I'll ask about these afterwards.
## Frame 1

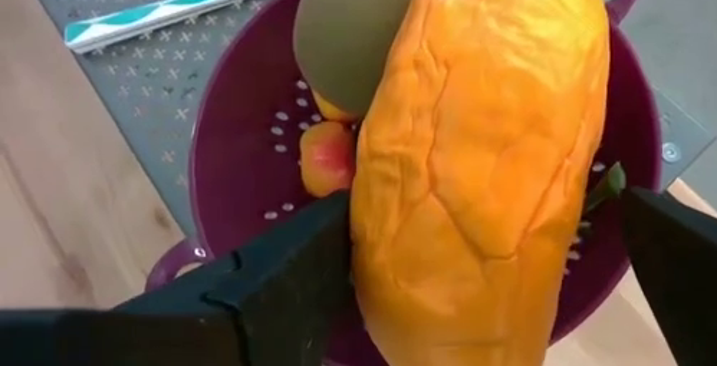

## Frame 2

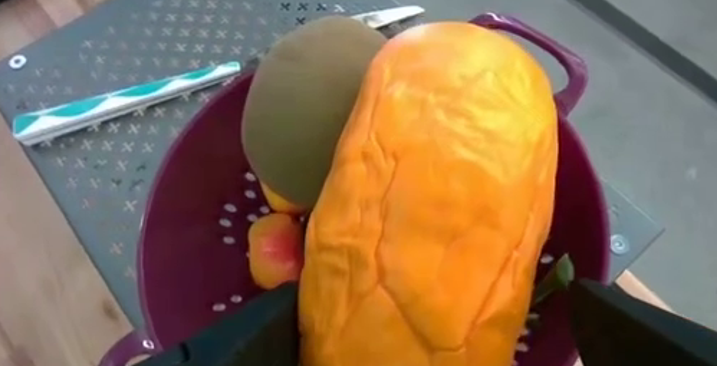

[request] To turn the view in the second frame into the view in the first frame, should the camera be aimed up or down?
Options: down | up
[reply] down
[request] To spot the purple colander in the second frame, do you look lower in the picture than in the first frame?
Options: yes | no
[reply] yes
